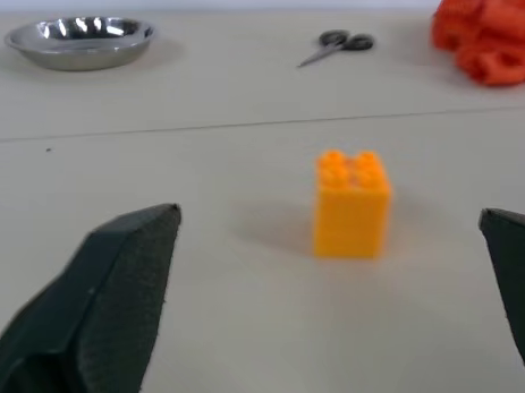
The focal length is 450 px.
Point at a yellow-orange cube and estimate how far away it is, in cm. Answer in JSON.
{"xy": [352, 205], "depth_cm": 20.7}
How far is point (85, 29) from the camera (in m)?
0.521
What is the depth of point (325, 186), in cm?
20.7
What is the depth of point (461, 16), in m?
0.526
